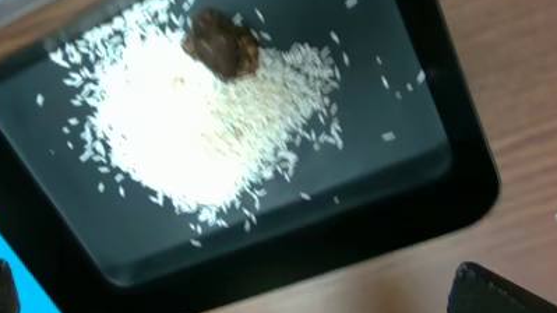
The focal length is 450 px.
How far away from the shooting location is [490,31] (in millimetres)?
249

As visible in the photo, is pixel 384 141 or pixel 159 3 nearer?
pixel 159 3

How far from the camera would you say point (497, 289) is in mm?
86

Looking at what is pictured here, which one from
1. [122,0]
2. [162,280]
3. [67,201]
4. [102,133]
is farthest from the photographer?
[162,280]

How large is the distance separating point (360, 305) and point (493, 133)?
14.6cm

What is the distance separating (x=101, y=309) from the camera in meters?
0.310

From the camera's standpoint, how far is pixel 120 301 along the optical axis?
321mm

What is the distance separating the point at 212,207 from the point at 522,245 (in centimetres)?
19.8

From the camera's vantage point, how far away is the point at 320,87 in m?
0.260

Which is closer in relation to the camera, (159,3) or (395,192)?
(159,3)

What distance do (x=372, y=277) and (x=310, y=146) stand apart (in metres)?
0.108

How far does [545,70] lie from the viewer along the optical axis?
10.18 inches

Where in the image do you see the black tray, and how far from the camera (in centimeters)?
(444, 192), 28.3 centimeters

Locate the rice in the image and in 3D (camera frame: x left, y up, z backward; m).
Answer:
(194, 129), at (0.051, 0.017, -0.269)

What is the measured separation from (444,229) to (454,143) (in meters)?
0.050

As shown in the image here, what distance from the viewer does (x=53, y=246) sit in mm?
293

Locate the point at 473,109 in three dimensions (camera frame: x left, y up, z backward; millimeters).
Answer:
(-92, 23, -224)

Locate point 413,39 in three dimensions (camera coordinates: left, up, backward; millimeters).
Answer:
(-72, 63, -247)

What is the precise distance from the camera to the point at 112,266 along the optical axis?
1.052ft
